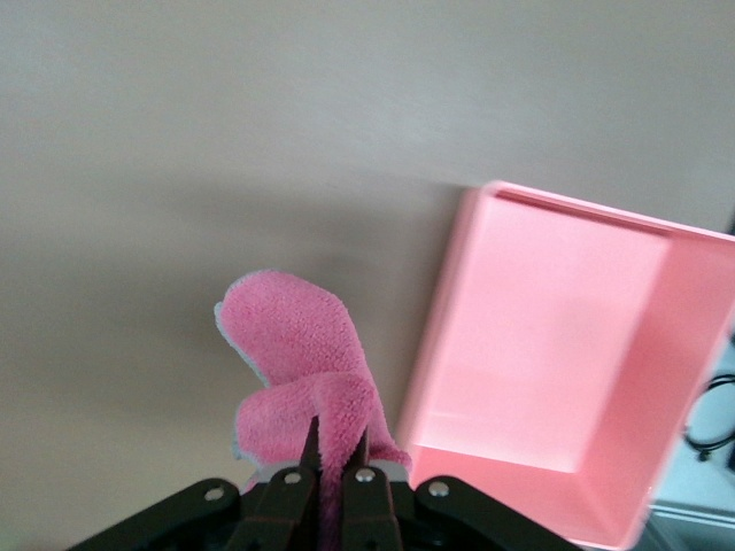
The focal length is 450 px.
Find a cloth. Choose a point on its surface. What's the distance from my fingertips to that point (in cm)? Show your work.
Where the fingertips would meet: at (341, 439), depth ~ 16.4 cm
Cloth: at (302, 385), depth ~ 16.0 cm
Forward = object depth - fingertip depth = 16.0 - 16.4 = -0.4 cm
Right of the fingertips ~ -1.4 cm
Down from the fingertips ~ -2.1 cm
Total distance = sqrt(forward**2 + right**2 + down**2) = sqrt((-0.4)**2 + (-1.4)**2 + (-2.1)**2) = 2.6 cm
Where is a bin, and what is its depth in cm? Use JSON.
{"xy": [539, 344], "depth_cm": 49.0}
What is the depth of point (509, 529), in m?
0.09
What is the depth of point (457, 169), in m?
0.44
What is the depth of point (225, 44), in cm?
40.8
